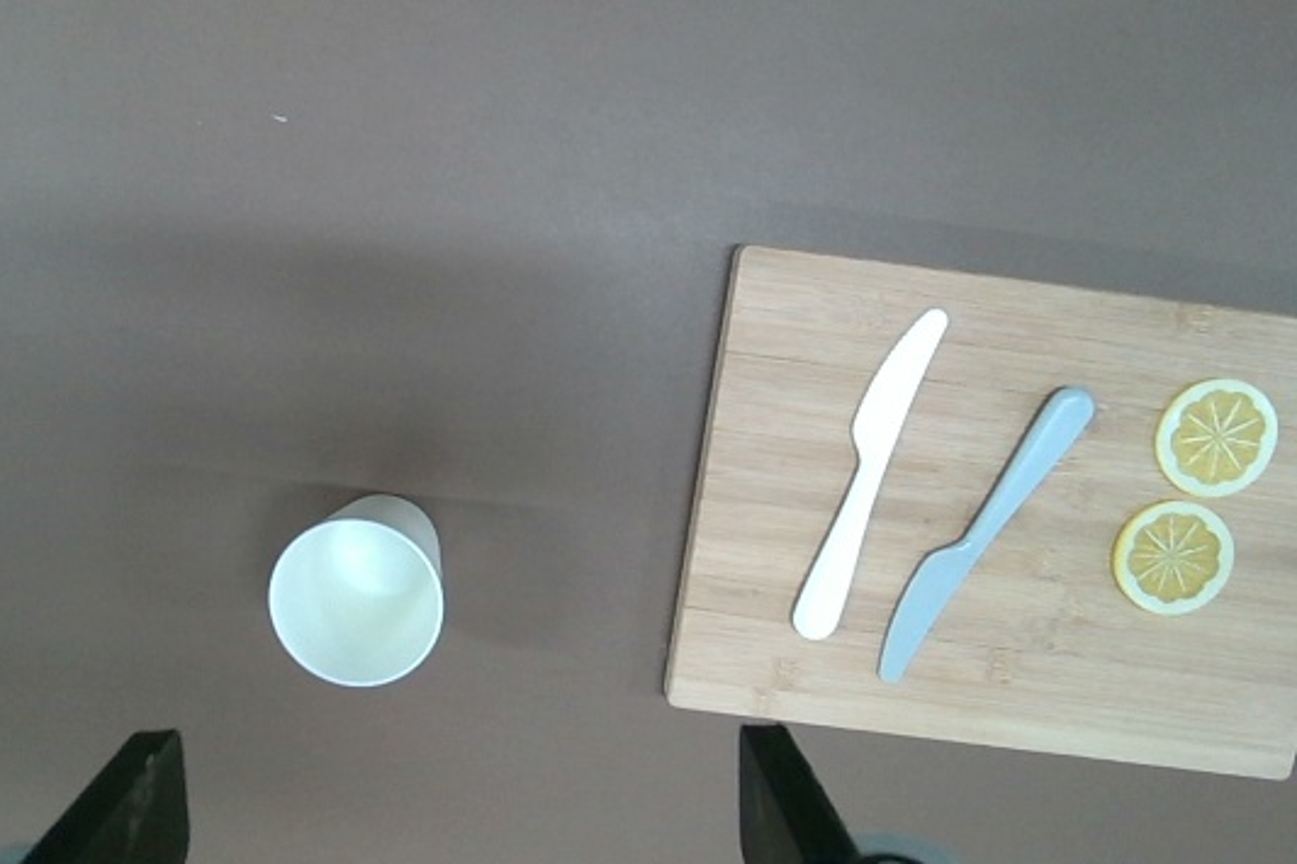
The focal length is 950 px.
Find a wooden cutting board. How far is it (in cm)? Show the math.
Position in the image: (1040, 660)
Endpoints: (978, 740), (1035, 286)
Span in pixels = √((1035 - 978)² + (740 - 286)²) = 458 px
Actual span ≈ 23.5 cm
Depth = focal length × actual span / span in pixels = 950 × 23.5 / 458 = 48.7 cm
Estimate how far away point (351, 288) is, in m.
0.469
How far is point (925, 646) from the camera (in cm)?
48.0
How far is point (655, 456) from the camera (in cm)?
48.0
